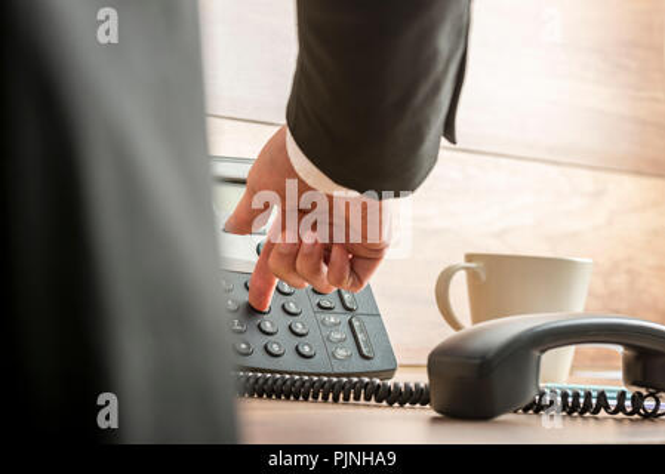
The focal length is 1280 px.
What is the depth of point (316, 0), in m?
0.761
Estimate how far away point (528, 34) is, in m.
1.516
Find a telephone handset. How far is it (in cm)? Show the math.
Location: (519, 350)
Endpoints: (430, 376), (664, 341)
Apparent span = sqrt((664 - 430)**2 + (376 - 341)**2) = 237 px
True span ~ 15.3 cm
Depth = focal length * true span / apparent span = 1280 * 15.3 / 237 = 82.6 cm
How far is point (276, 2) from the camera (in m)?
1.318
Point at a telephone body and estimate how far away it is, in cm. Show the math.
Location: (295, 311)
Endpoints: (212, 160), (366, 376)
Apparent span = sqrt((366 - 212)**2 + (376 - 160)**2) = 265 px
True span ~ 21.1 cm
Depth = focal length * true span / apparent span = 1280 * 21.1 / 265 = 101.9 cm
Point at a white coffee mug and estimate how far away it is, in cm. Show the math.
Location: (520, 295)
Endpoints: (440, 274), (582, 310)
Apparent span = sqrt((582 - 440)**2 + (310 - 274)**2) = 146 px
True span ~ 13.2 cm
Depth = focal length * true span / apparent span = 1280 * 13.2 / 146 = 115.7 cm
